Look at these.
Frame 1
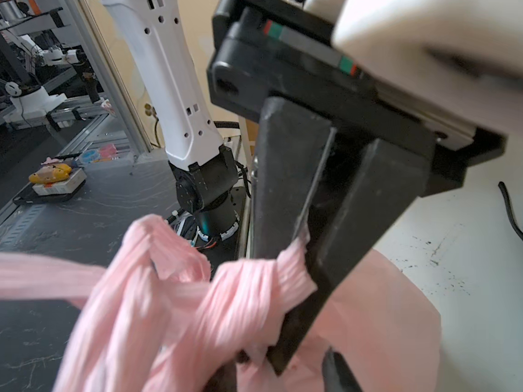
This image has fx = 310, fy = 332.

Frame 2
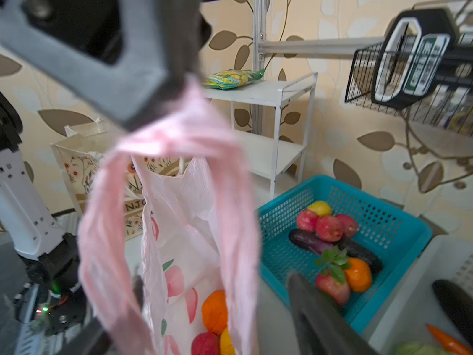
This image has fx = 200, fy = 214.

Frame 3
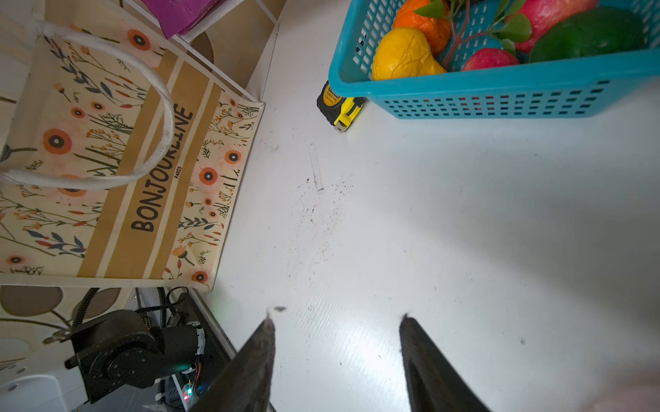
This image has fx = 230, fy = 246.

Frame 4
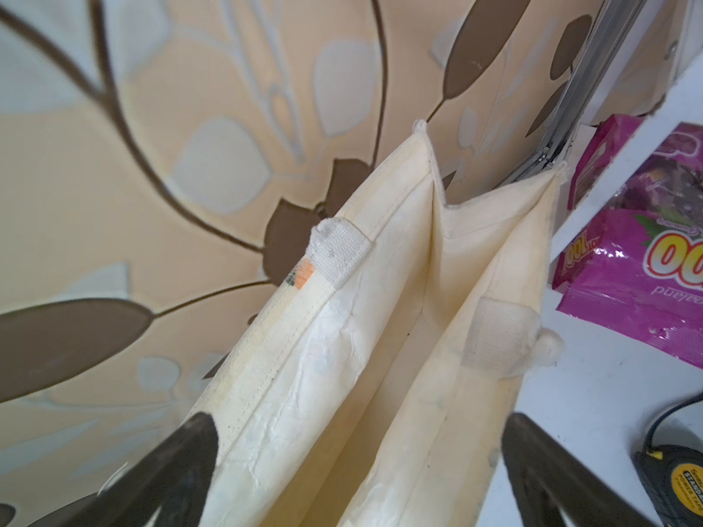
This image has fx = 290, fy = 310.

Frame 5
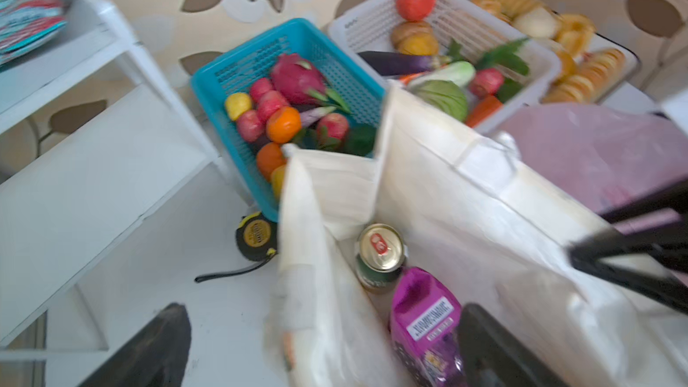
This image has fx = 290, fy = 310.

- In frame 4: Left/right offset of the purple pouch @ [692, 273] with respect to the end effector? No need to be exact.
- 22 centimeters right.
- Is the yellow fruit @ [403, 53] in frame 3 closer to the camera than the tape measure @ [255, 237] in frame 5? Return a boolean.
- True
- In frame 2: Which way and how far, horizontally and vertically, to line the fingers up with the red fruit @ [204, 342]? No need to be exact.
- 2 centimeters left, 29 centimeters down.
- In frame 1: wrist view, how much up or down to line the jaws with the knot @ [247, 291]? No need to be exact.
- 3 centimeters up.
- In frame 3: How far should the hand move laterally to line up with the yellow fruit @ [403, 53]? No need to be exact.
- 7 centimeters right.
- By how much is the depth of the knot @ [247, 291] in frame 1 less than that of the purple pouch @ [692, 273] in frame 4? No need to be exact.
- 11 centimeters.
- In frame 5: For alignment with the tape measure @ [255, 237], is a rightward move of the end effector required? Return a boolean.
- False
